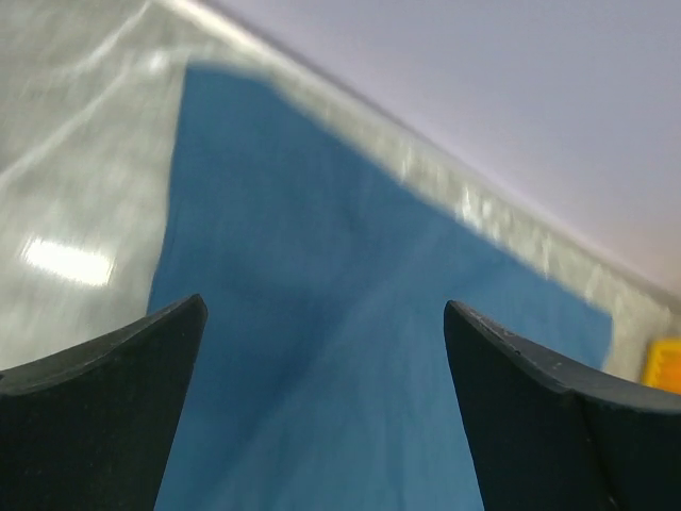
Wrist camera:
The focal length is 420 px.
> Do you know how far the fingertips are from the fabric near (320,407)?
196 millimeters.
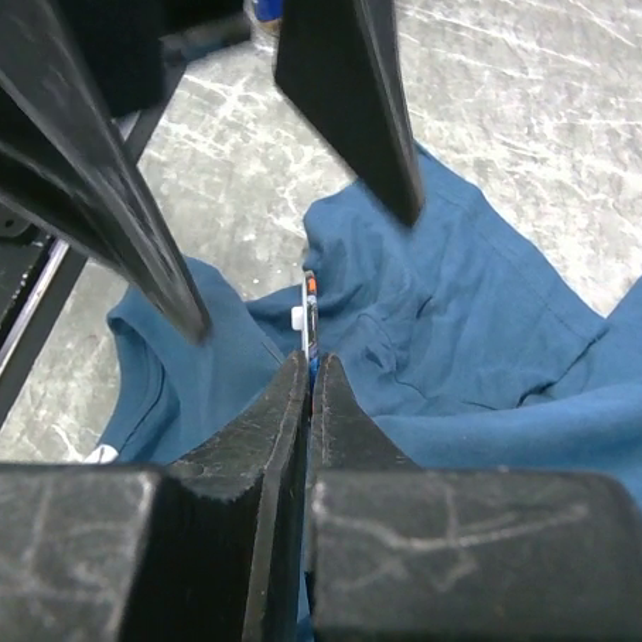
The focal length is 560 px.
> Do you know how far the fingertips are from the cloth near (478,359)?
170 millimeters.
